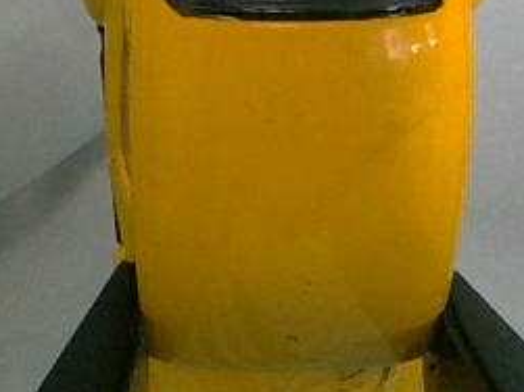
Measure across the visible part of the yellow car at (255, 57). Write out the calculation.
Actual size ≈ 3.7 cm
Opposite edges: (103, 57), (472, 57)
Size in pixels = 472 - 103 = 369 px
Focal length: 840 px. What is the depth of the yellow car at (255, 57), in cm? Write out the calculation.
Distance = focal length · actual size / size in pixels = 840 · 3.7 / 369 = 8.4 cm
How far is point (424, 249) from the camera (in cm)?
8.2
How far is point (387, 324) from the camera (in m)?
0.084
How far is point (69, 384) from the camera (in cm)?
7.5
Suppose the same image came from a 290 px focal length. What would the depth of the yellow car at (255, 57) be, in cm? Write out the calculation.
Distance = focal length · actual size / size in pixels = 290 · 3.7 / 369 = 2.9 cm
